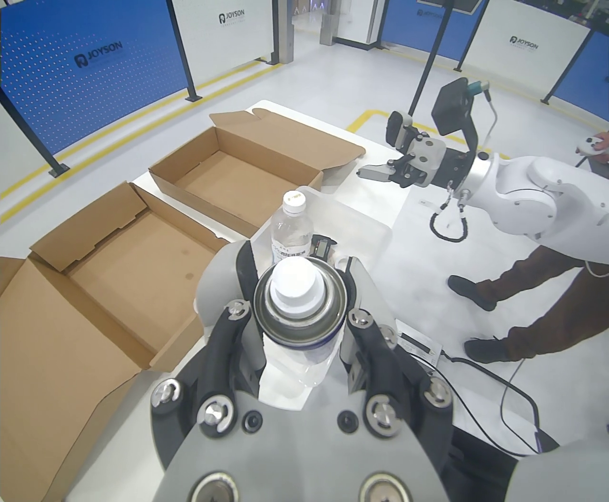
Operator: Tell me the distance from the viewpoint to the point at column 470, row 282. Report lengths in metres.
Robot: 1.241 m
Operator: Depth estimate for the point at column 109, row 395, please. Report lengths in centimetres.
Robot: 23.9 cm
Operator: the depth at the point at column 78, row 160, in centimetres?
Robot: 174.9 cm
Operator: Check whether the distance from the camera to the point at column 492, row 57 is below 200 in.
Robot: Yes
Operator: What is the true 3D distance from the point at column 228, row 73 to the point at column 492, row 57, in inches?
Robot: 146.4 in
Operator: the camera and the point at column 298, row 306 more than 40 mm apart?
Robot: Yes
